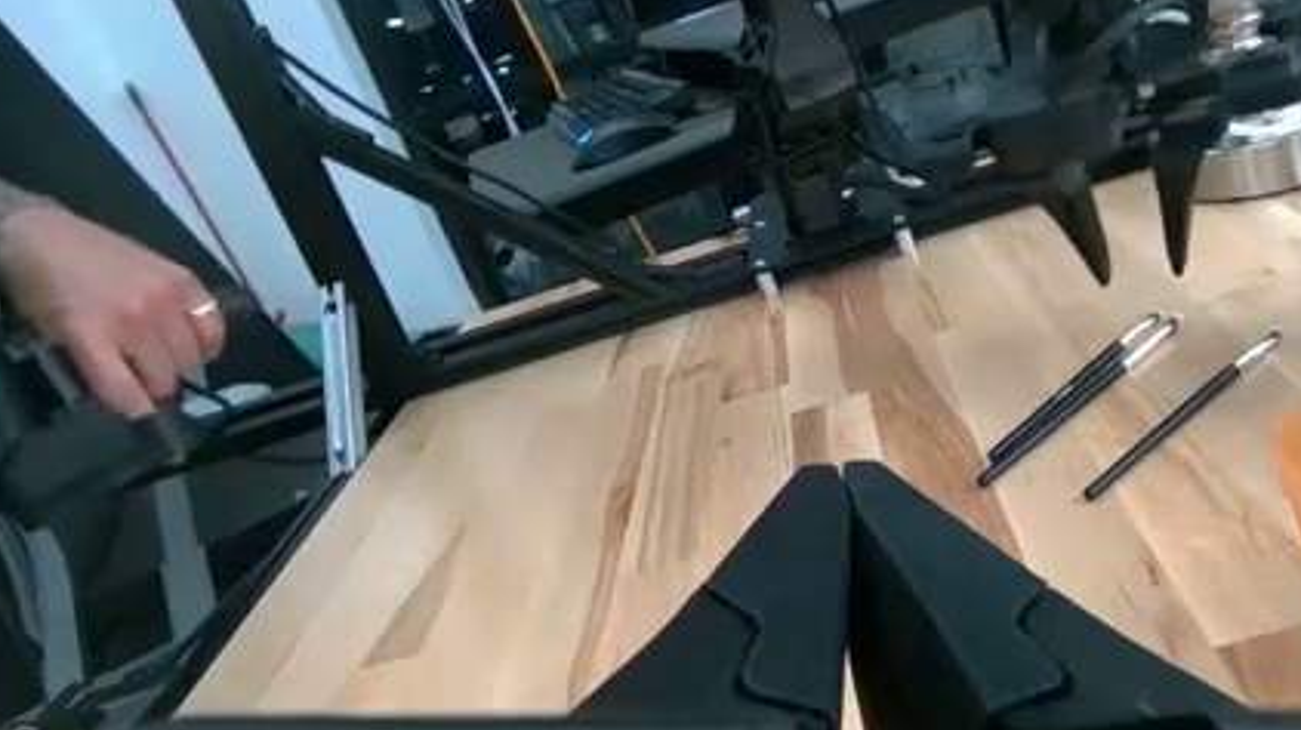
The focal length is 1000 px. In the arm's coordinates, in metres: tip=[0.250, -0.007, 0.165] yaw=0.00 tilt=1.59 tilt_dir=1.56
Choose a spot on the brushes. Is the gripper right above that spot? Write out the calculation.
Brushes: at (1083, 401)
Going straight down, the gripper lands: below the image
Error right in the image ≈ 0.088 m
Error up in the image ≈ 0.331 m
Image right, in the arm's axes = (cos(yaw), sin(yaw)) = (cos(0.00), sin(0.00)) = (1.000, 0.000)
Image up, in the arm's axes = (-sin(yaw), cos(yaw)) = (0.000, 1.000)
Move = error right * image right + error up * image up = 0.088 * (1.000, 0.000) + 0.331 * (0.000, 1.000) = (0.088, 0.331) m
New position = tip + move = (0.250, -0.007) + (0.088, 0.331) = (0.338, 0.324) m
Length of the move = sqrt(0.088^2 + 0.331^2) = 0.342 m
Lined up (within 0.02 m)? 0.342 >= 0.02, so no
